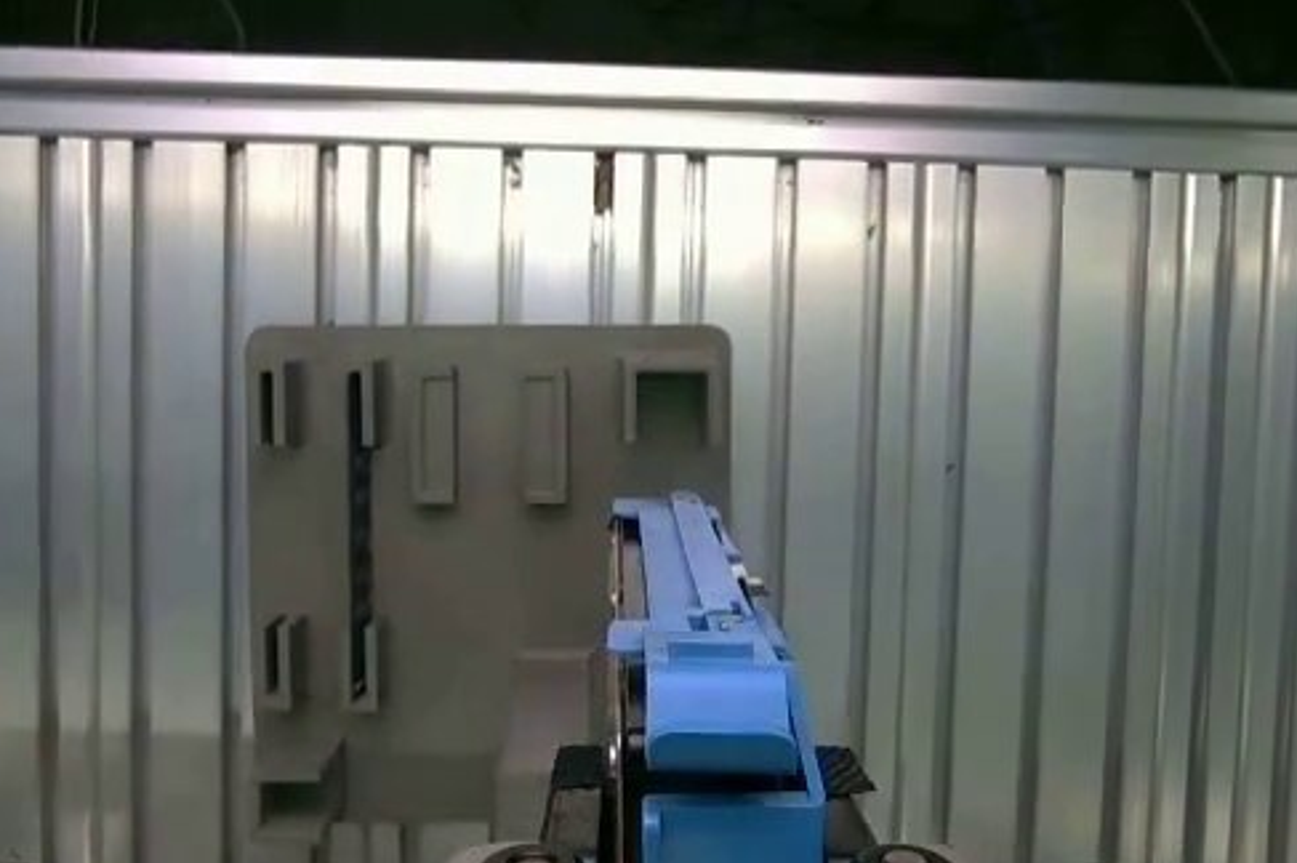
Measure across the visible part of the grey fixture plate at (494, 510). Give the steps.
Physical span ≈ 21.6 cm
Opposite edges: (486, 328), (486, 821)
Apparent span = 821 − 328 = 493 px
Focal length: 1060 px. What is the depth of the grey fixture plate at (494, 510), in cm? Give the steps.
Distance = focal length × physical span / apparent span = 1060 × 21.6 / 493 = 46.4 cm
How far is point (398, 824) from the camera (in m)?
0.465
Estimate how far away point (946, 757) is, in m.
0.478
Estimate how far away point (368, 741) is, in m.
0.459
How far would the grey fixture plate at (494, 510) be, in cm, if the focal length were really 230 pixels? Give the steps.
Distance = focal length × physical span / apparent span = 230 × 21.6 / 493 = 10.1 cm
